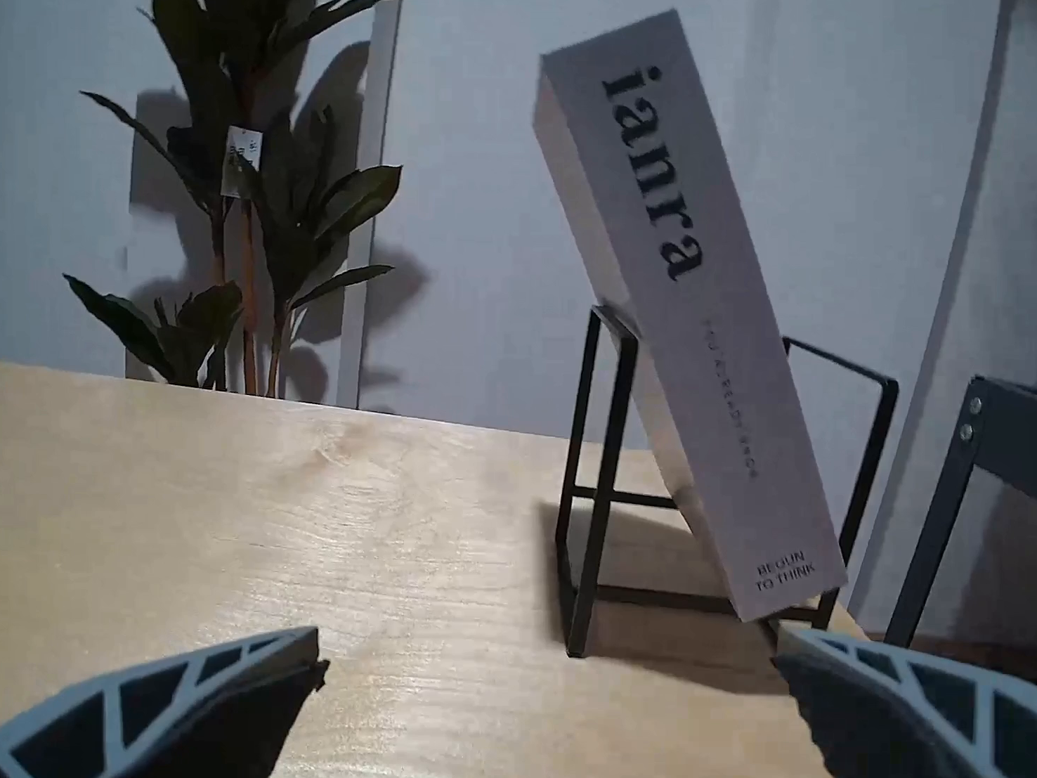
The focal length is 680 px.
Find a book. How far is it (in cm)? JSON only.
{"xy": [628, 136], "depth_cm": 21.9}
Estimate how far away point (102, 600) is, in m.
0.271
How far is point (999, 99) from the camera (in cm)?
152.2
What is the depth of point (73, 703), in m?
0.071
